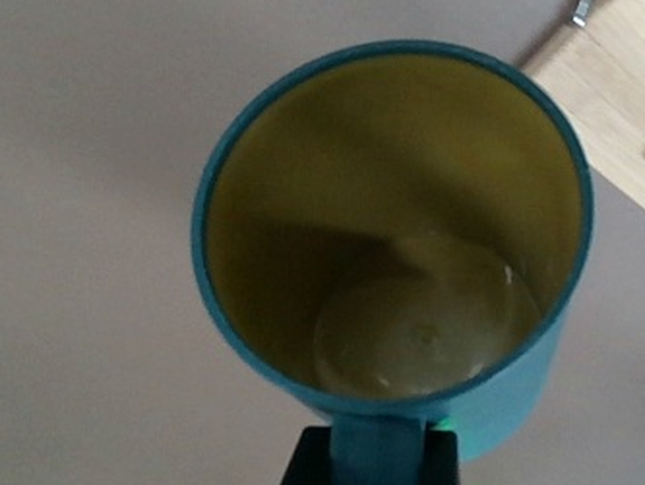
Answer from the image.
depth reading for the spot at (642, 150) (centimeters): 53.3
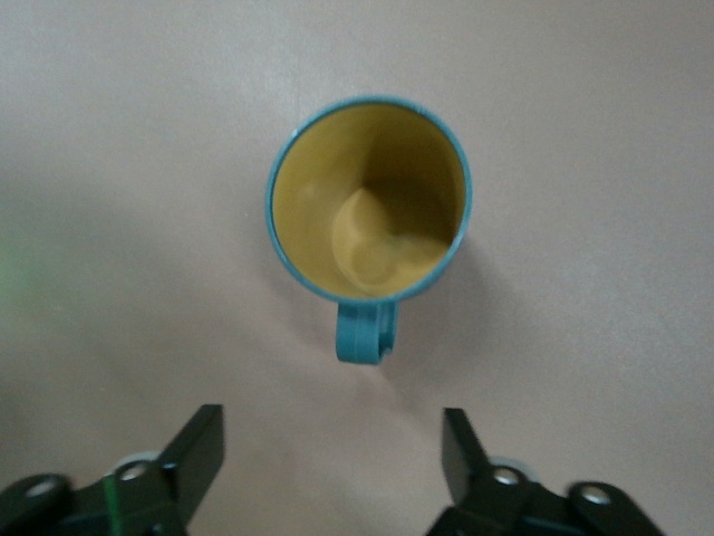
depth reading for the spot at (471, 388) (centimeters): 24.6
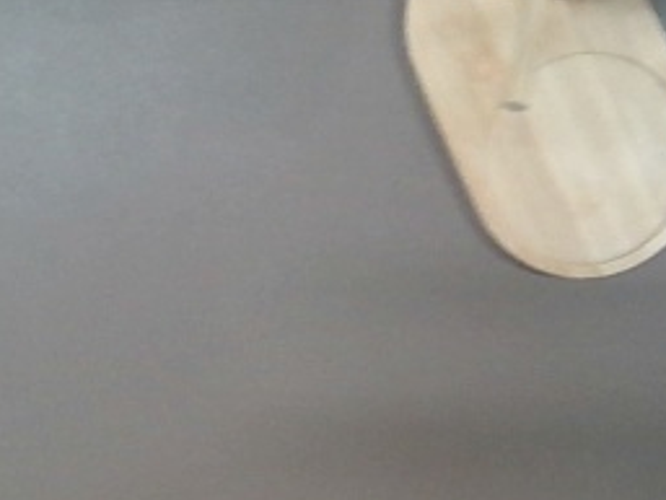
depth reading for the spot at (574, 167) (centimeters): 59.4
